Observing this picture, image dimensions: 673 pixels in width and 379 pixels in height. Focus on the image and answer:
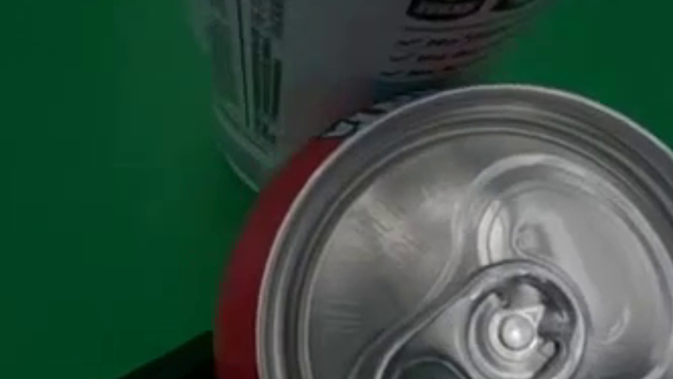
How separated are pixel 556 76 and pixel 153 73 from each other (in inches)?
4.87

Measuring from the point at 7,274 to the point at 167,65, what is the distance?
73 mm

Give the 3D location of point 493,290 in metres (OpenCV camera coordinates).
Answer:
(0.019, 0.012, 0.075)

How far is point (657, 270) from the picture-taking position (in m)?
0.08

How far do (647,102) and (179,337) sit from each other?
0.16 m

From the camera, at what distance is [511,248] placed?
0.253ft

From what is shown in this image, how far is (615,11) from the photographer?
216mm

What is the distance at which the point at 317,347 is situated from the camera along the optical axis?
0.08 metres

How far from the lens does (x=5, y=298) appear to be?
179mm

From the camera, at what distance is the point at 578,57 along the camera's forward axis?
0.694ft

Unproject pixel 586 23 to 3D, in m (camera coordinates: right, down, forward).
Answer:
(0.082, -0.054, 0.214)

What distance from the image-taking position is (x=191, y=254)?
7.33 inches

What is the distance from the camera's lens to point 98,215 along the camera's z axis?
0.610ft

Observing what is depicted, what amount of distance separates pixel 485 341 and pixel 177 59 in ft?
0.49

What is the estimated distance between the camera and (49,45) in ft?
0.64

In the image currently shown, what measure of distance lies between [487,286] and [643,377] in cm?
2.1

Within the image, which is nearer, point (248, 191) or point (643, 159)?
point (643, 159)

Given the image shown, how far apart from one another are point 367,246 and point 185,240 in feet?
0.39

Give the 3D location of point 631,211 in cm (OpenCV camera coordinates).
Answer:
(3.6, 0.3, 7.7)

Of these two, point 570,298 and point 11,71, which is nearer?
point 570,298

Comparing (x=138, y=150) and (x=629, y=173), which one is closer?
(x=629, y=173)
